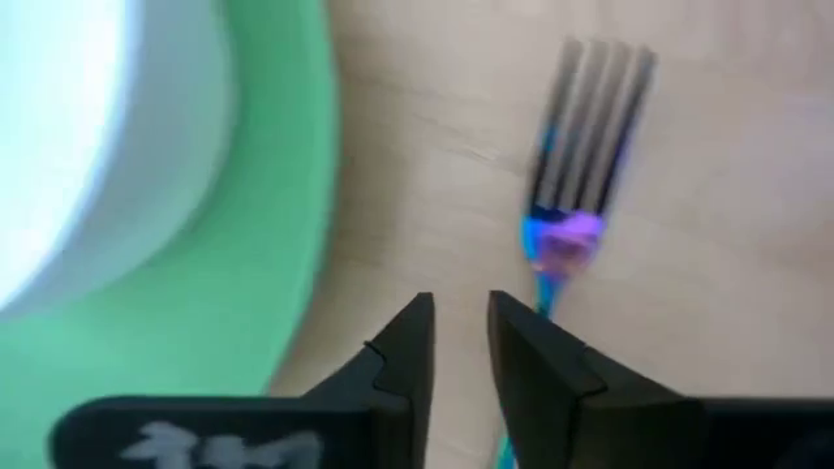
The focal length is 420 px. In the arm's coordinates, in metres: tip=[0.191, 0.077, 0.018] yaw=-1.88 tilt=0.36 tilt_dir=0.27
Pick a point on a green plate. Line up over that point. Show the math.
Green plate: pixel (184, 331)
Spot straight below the gripper: (472, 283)
Gap right in the picture ≈ -0.111 m
Gap up in the picture ≈ -0.022 m
Picture right, in the arm's axes = (cos(yaw), sin(yaw)) = (cos(-1.88), sin(-1.88)) = (-0.304, -0.953)
Picture up, in the arm's axes = (-sin(yaw), cos(yaw)) = (0.953, -0.304)
Move = gap right · picture right + gap up · picture up = -0.111 · (-0.304, -0.953) + (-0.022) · (0.953, -0.304) = (0.013, 0.112) m
Target = tip + move = (0.191, 0.077) + (0.013, 0.112) = (0.204, 0.189) m
Length of the move = √(0.013² + 0.112²) = 0.113 m
Already lined up (within 0.02 m)? 0.113 ≥ 0.02, so no
